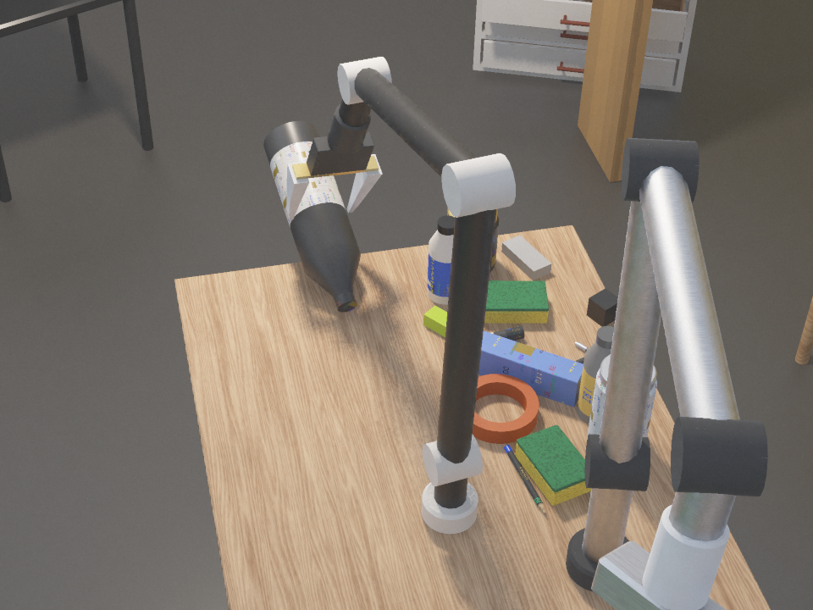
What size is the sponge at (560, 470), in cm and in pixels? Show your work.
Real size ~ 10.2 cm
Opposite edges: (532, 433), (578, 495)
Size in the image = sqrt((578 - 532)**2 + (495 - 433)**2) = 77 px
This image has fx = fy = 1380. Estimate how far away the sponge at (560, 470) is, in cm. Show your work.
Distance from the camera = focal length * real size / size in the image = 1380 * 10.2 / 77 = 182.8 cm
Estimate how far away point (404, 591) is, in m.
1.660
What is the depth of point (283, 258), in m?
3.168
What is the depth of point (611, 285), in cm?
311.6
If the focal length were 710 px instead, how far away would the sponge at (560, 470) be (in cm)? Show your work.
Distance from the camera = focal length * real size / size in the image = 710 * 10.2 / 77 = 94.1 cm
